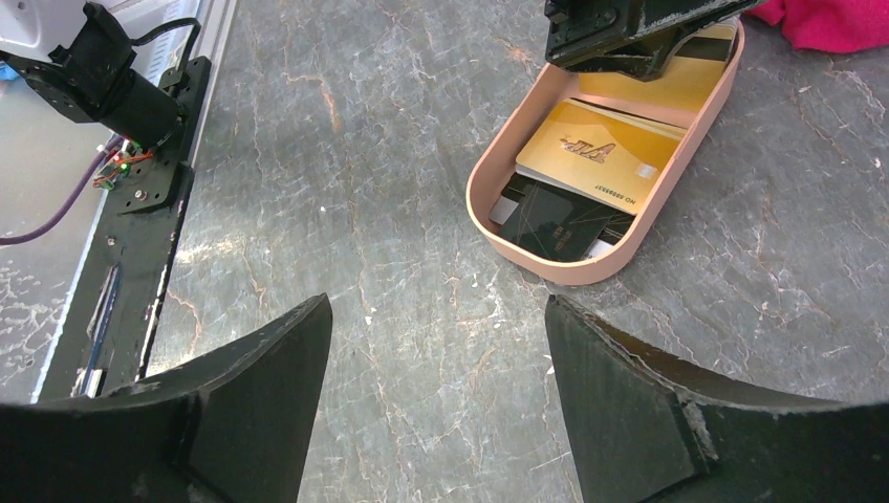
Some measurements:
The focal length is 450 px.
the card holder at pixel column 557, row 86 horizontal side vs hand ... right
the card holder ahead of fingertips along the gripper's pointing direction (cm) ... 19.1
